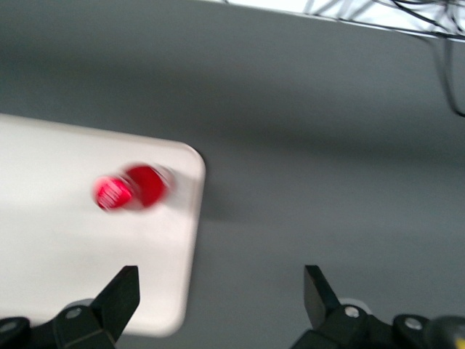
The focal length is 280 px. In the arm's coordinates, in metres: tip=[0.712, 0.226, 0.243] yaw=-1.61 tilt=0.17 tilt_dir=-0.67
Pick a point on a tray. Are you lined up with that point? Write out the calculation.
Tray: pixel (58, 247)
Going straight down, the gripper lands at: (212, 214)
Offset right in the image ≈ -0.210 m
Offset up in the image ≈ -0.039 m
Image right, in the arm's axes = (cos(yaw), sin(yaw)) = (cos(-1.61), sin(-1.61)) = (-0.039, -0.999)
Image up, in the arm's axes = (-sin(yaw), cos(yaw)) = (0.999, -0.039)
Move = offset right × image right + offset up × image up = -0.210 × (-0.039, -0.999) + (-0.039) × (0.999, -0.039) = (-0.031, 0.211) m
Goal = tip + move = (0.712, 0.226) + (-0.031, 0.211) = (0.681, 0.437) m
Length of the move = √((-0.031)² + 0.211²) = 0.213 m
Lined up (within 0.02 m)? 0.213 ≥ 0.02, so no
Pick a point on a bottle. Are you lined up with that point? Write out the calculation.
Bottle: pixel (134, 187)
Going straight down, the gripper lands at: (212, 214)
Offset right in the image ≈ -0.067 m
Offset up in the image ≈ 0.044 m
Image right, in the arm's axes = (cos(yaw), sin(yaw)) = (cos(-1.61), sin(-1.61)) = (-0.039, -0.999)
Image up, in the arm's axes = (-sin(yaw), cos(yaw)) = (0.999, -0.039)
Move = offset right × image right + offset up × image up = -0.067 × (-0.039, -0.999) + 0.044 × (0.999, -0.039) = (0.047, 0.065) m
Goal = tip + move = (0.712, 0.226) + (0.047, 0.065) = (0.759, 0.291) m
Length of the move = √(0.047² + 0.065²) = 0.080 m
Lined up (within 0.02 m)? 0.080 ≥ 0.02, so no
